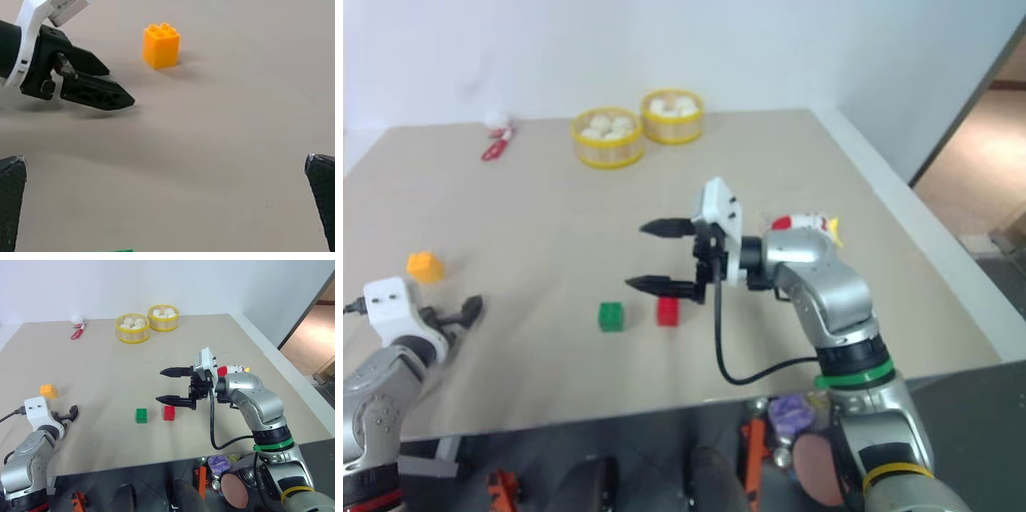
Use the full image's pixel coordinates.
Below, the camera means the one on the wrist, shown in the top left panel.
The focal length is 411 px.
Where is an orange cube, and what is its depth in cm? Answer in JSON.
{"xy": [162, 45], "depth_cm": 45.5}
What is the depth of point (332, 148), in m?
0.361
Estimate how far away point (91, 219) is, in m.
0.278
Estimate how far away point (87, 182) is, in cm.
30.9
